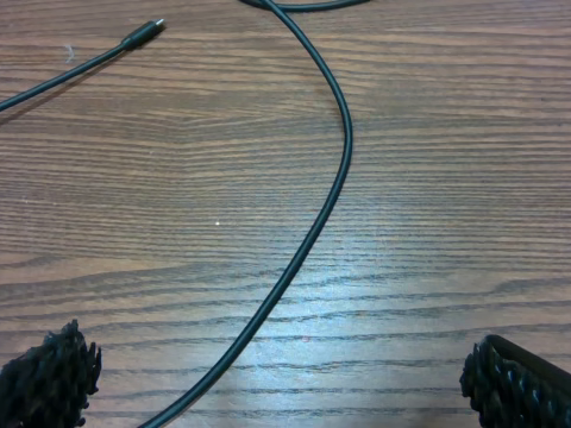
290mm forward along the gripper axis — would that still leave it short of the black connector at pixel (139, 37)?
No.
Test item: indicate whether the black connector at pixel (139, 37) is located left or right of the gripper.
Left.
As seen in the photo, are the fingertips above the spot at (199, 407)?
Yes.
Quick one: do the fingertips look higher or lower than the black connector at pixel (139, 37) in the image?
Lower.
